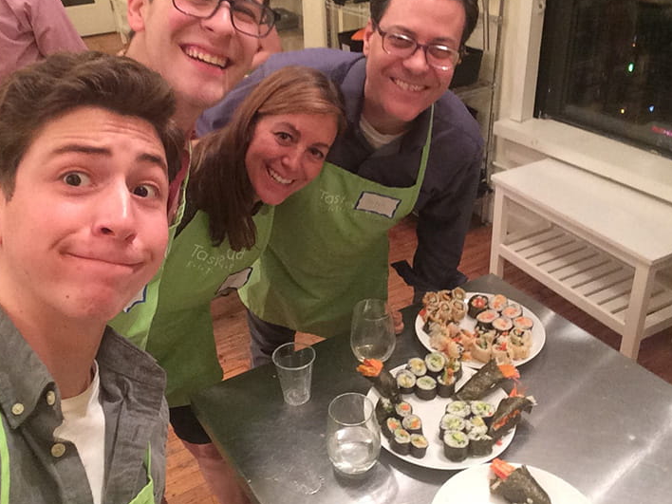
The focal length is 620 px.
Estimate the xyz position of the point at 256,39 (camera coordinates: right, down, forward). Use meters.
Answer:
(-0.15, -0.41, 1.20)

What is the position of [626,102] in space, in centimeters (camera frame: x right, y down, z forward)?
(129, -66, 274)

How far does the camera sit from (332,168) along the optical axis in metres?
1.56

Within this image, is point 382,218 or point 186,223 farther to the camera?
point 382,218

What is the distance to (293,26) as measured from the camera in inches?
163

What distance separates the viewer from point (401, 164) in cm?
160

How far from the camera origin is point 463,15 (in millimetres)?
1478

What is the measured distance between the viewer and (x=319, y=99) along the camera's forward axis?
132 centimetres

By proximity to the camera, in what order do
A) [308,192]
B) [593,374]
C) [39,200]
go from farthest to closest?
[308,192] > [593,374] > [39,200]

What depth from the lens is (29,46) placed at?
1998 millimetres

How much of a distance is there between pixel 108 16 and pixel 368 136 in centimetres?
603

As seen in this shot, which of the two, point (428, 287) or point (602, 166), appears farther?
point (602, 166)

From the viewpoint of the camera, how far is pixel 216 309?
2915 mm

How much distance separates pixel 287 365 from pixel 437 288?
2.17ft

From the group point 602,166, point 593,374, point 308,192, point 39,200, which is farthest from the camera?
point 602,166

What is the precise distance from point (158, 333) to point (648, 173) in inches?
81.0

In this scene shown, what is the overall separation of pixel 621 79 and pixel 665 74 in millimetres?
207

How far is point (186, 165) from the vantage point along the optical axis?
117 cm

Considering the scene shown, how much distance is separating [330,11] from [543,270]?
6.62ft

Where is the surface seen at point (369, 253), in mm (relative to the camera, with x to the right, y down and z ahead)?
(98, 5, 1816)

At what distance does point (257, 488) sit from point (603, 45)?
2.51 meters

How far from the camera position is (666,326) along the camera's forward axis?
7.77ft
